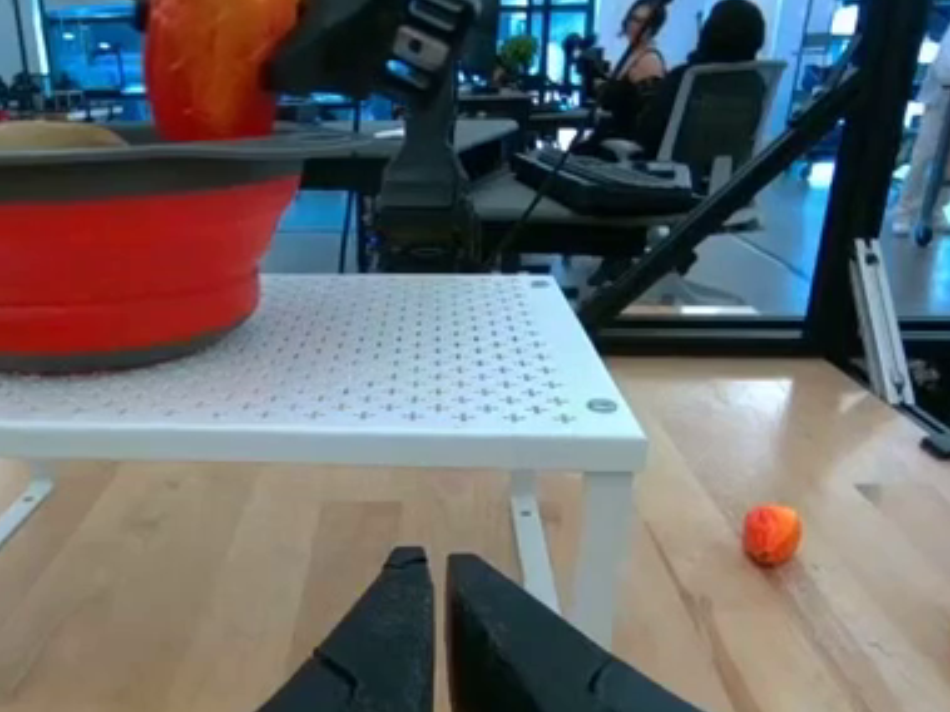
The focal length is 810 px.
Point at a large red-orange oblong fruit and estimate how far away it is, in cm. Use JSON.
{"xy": [219, 18], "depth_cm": 29.7}
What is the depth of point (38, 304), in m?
0.282
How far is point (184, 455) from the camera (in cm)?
26.2
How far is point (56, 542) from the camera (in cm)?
46.1
